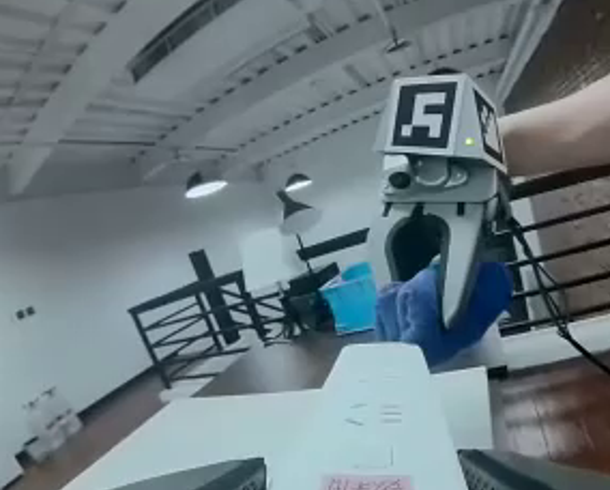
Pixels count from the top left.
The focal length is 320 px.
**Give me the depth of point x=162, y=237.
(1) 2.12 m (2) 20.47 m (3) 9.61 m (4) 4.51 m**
4

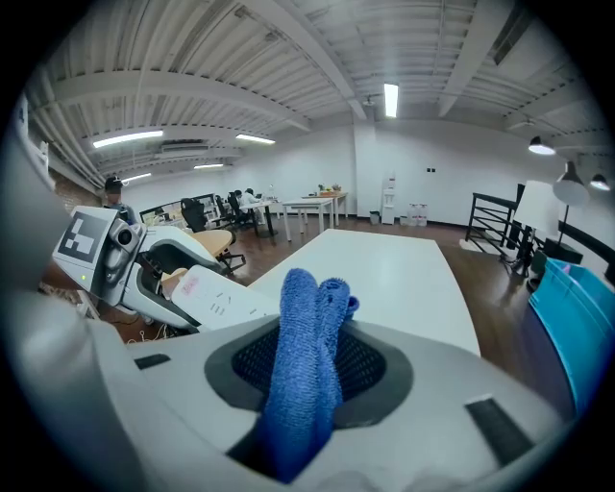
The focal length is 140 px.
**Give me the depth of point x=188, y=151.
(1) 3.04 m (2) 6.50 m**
1

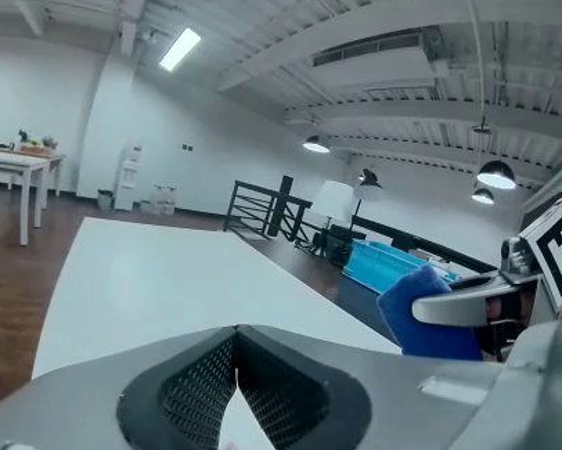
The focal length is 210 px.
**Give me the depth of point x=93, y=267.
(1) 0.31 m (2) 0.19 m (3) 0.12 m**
1

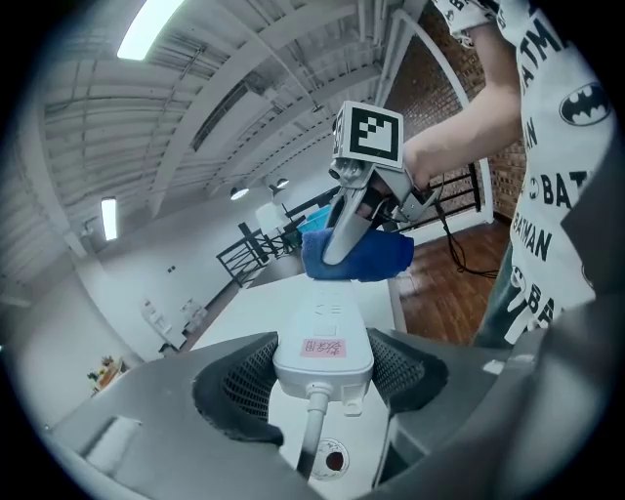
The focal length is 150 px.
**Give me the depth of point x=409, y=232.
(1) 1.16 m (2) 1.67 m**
2

